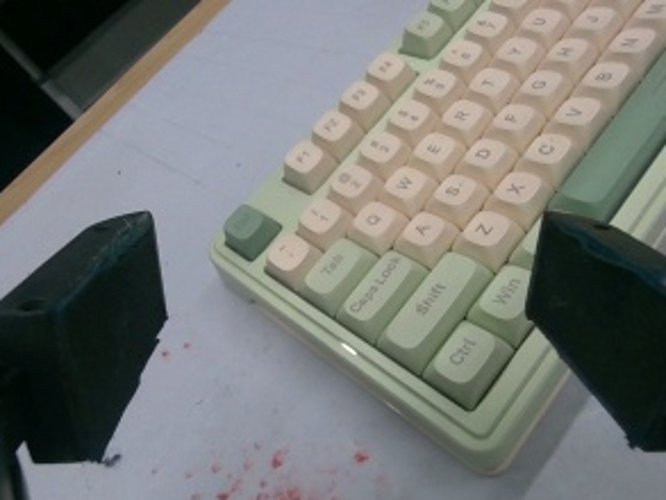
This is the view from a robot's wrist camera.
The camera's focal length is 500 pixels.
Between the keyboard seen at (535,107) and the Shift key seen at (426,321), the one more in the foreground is the Shift key.
